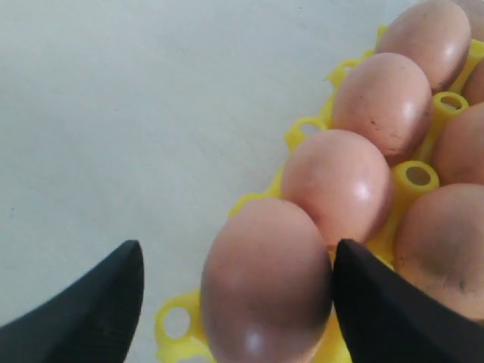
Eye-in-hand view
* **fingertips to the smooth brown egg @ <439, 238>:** 6 cm
